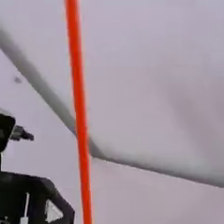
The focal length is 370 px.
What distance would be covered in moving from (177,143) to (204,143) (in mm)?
76

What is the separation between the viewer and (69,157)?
3.333 feet

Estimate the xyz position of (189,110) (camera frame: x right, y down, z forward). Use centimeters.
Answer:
(12.0, -0.1, 58.5)

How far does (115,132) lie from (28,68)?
0.298 meters

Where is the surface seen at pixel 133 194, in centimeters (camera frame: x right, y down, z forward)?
(4.6, 17.7, 77.8)

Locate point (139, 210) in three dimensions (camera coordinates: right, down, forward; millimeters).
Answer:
(54, 196, 718)

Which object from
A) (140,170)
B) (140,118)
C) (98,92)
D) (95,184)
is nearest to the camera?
(140,118)

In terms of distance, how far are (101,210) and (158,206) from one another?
0.540 feet

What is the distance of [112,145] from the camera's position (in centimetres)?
94.3

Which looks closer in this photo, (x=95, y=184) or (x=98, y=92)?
(x=98, y=92)

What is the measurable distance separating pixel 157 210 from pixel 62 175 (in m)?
0.390

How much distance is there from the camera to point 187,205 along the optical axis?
0.642 metres

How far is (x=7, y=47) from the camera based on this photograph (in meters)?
0.961

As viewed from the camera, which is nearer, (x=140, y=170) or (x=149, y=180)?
(x=149, y=180)

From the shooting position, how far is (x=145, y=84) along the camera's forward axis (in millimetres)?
629

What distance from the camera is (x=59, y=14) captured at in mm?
680

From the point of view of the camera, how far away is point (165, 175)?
0.765 metres

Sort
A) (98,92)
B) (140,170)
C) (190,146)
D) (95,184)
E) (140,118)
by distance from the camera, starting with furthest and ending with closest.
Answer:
(95,184) → (140,170) → (98,92) → (140,118) → (190,146)

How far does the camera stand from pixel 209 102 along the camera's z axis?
0.534 m

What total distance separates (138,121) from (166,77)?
0.185m

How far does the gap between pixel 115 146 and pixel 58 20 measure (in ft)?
1.189

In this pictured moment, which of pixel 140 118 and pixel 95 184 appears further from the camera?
pixel 95 184

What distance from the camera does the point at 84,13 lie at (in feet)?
2.020
